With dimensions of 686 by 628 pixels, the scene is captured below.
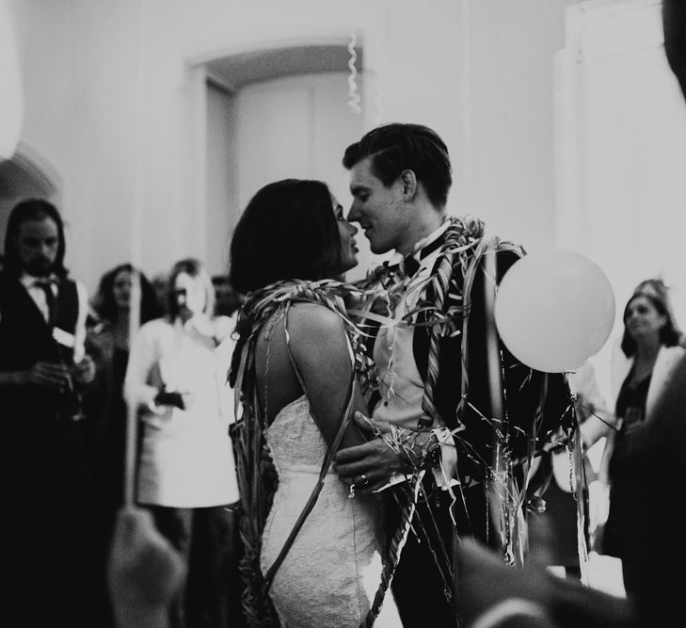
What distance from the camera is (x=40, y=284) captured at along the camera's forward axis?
267 cm

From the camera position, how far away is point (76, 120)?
4543mm

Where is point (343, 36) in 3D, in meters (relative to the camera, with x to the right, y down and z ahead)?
(0.00, -1.46, 4.27)

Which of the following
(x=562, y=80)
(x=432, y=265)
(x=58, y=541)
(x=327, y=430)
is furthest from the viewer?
(x=562, y=80)

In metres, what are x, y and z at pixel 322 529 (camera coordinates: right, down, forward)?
(-0.04, 0.37, 1.38)

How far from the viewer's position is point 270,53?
14.6 ft

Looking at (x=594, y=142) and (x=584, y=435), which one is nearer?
(x=584, y=435)

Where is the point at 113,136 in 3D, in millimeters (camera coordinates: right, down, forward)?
(-1297, -999, 4582)

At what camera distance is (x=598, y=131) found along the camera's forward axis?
143 inches

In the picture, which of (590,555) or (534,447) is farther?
(590,555)

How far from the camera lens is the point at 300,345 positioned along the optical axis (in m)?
1.38

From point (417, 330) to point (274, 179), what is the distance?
3.12 meters

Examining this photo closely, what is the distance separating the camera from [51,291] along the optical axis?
8.80 feet

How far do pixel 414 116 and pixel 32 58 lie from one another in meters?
2.12

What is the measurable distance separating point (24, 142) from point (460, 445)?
3.60 meters

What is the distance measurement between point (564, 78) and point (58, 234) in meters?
2.27

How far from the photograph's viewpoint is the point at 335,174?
4.43 metres

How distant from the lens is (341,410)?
54.4 inches

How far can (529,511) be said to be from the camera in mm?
1878

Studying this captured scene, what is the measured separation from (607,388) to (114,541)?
7.19ft

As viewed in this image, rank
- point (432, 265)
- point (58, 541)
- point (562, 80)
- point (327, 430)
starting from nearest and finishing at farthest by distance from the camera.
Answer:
point (327, 430) < point (432, 265) < point (58, 541) < point (562, 80)

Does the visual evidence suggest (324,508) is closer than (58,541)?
Yes

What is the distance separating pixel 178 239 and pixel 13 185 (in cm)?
91
